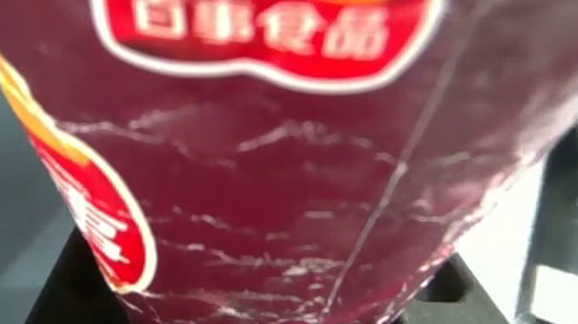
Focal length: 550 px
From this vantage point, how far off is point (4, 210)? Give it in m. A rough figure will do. Approximately 0.31 meters.
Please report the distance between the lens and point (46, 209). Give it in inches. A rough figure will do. I'd estimate 12 inches.
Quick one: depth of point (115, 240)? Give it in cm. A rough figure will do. Estimated at 6 centimeters.
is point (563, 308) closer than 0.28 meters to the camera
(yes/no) No.
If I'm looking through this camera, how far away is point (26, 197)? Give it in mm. Estimated at 320 millimeters.
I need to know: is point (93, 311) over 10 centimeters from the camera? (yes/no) No.
